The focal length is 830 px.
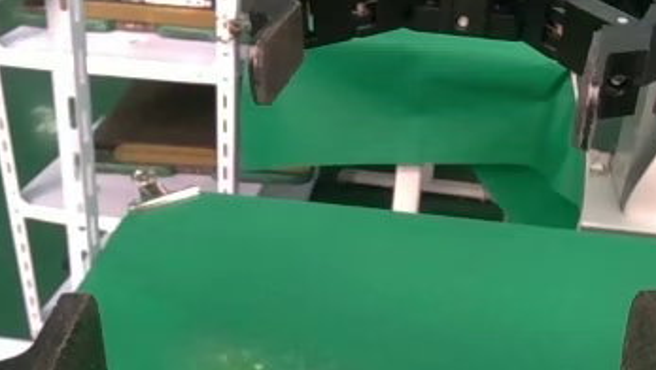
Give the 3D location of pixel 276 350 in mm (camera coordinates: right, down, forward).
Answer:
(-39, 125, 610)

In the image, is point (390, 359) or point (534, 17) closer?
point (534, 17)

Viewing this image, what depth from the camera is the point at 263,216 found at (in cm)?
78.0

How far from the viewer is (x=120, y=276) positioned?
0.68m

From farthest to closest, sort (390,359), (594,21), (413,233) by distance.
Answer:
(413,233) → (390,359) → (594,21)

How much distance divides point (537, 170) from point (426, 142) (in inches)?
7.87

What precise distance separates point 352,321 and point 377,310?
0.088 ft

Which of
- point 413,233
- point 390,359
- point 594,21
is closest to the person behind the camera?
point 594,21

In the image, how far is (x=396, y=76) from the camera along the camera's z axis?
54.27 inches

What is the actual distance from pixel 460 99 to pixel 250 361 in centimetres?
88.5

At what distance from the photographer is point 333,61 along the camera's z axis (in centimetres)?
136.9

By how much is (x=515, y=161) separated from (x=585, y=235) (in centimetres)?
64.9

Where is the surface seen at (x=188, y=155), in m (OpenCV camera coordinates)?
(-0.297, -0.059, 1.745)

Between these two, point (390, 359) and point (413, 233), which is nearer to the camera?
point (390, 359)

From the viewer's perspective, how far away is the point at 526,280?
0.72m

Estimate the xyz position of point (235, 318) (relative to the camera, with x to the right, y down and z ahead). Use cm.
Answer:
(-7.3, 10.5, 63.9)

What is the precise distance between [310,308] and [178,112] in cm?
131.7

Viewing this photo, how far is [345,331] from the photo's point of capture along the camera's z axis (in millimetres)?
638

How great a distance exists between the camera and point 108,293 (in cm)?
65.6

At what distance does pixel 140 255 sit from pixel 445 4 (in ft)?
1.51

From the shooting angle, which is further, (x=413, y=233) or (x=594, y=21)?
(x=413, y=233)

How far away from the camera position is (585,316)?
0.68 metres

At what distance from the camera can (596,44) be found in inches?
9.92
